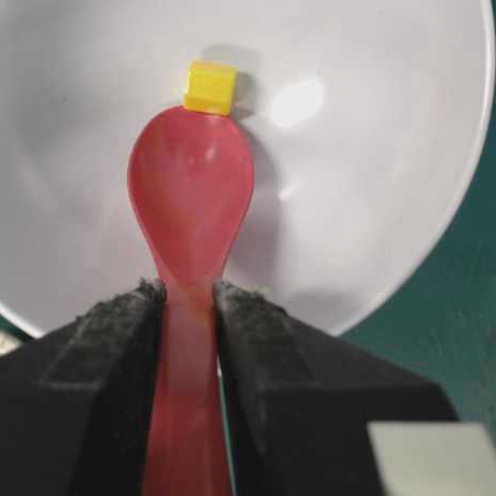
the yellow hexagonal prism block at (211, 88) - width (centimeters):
1.4
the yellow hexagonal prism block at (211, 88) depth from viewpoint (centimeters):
20.9
